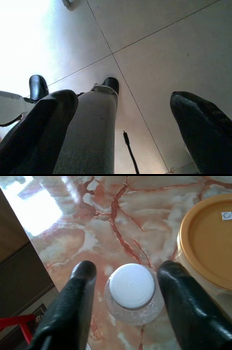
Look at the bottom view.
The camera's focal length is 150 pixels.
<question>Give me the range from the camera to the spot at pixel (127, 261). Report lengths in centimeters.</question>
<answer>24.0 cm</answer>
<question>the spot at pixel (151, 281) further than 7 cm from cam</question>
<answer>yes</answer>
<question>How far away does the spot at pixel (39, 209) sit from the point where this was shot, in centimeters?</question>
<answer>31.7 cm</answer>
<question>At what distance from the camera does the spot at pixel (100, 245) appear, in centimeters?</question>
<answer>26.0 cm</answer>
<question>Where along the depth axis is the spot at pixel (95, 271), counting from the camera, in centimeters?</question>
<answer>10.7 cm</answer>
